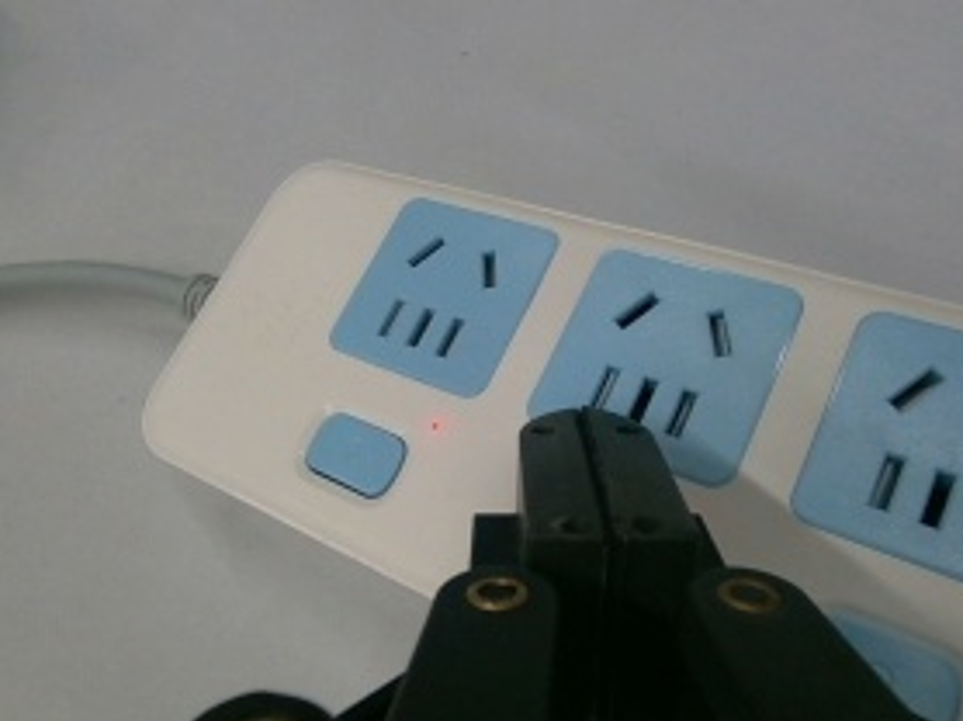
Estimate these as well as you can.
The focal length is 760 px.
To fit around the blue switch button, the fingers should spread 0.012 metres.
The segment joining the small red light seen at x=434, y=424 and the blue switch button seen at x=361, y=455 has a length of 0.014 metres.
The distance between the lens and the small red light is 0.125 metres.
